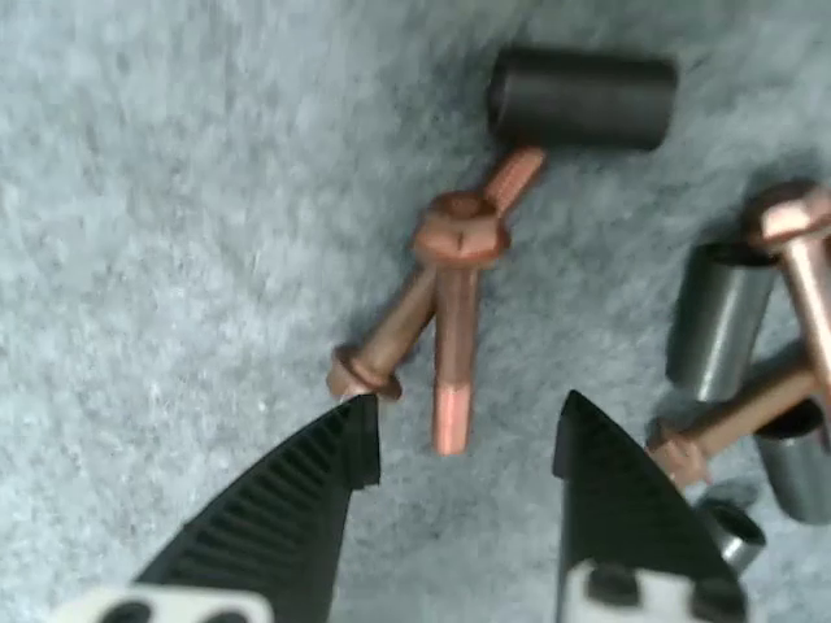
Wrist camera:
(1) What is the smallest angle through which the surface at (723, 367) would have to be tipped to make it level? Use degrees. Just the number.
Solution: 5
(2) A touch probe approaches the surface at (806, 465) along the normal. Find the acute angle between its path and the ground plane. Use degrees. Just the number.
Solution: 82
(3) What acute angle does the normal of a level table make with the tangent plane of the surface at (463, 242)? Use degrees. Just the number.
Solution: 82
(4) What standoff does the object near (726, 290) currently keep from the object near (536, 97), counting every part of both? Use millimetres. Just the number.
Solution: 30
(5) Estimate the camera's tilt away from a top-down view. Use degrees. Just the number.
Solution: 25
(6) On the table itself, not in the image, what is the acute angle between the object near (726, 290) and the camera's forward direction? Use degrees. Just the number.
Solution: 5
